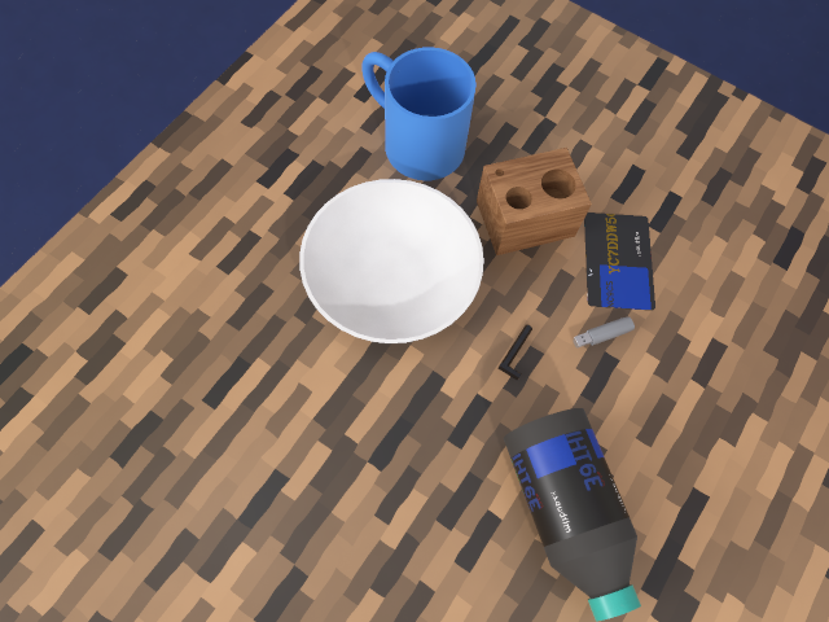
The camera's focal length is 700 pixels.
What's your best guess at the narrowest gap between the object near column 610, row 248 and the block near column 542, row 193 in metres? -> approximately 0.008m
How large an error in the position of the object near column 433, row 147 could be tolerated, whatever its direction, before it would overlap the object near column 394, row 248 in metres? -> approximately 0.025m
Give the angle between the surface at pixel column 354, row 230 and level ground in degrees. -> approximately 35 degrees
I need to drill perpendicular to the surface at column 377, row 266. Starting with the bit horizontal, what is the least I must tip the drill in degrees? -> approximately 90 degrees
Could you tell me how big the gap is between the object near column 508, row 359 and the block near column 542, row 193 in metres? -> approximately 0.064m
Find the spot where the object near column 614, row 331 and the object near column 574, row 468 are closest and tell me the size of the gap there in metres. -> approximately 0.060m
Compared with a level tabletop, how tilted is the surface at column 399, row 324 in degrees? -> approximately 32 degrees
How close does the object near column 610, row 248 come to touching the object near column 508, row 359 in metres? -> approximately 0.052m
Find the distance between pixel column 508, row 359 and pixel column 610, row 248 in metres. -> approximately 0.135m
